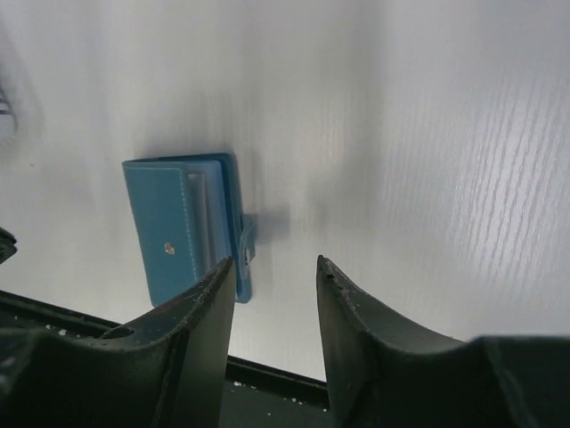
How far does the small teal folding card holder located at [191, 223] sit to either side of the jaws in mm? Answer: 49 to the left
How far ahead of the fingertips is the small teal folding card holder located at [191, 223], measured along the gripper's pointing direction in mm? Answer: 43
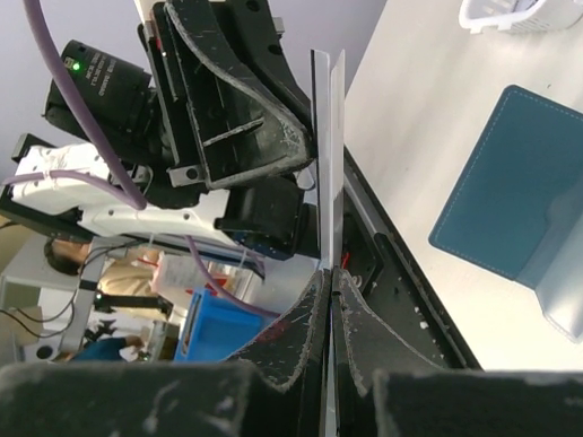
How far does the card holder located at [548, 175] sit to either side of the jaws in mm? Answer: 119 to the right
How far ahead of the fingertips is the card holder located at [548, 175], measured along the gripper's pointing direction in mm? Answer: 96
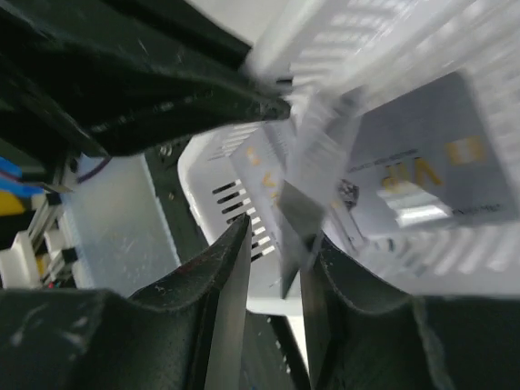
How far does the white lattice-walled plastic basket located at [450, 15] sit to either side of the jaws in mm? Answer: 87 to the right
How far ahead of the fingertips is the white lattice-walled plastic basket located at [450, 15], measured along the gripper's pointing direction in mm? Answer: 92
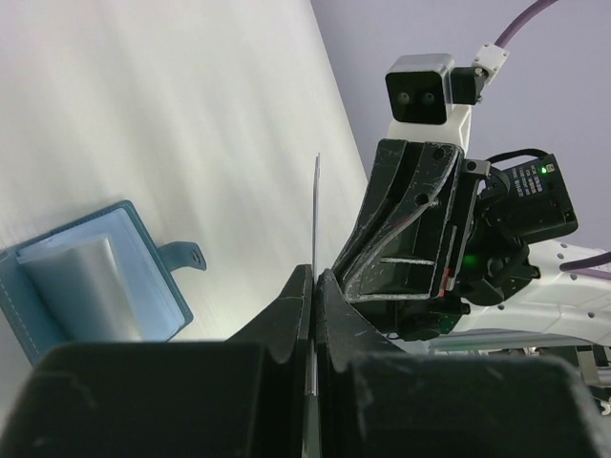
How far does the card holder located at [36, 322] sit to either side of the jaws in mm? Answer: 151 to the left
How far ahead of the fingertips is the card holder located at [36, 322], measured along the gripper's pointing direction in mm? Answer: 8
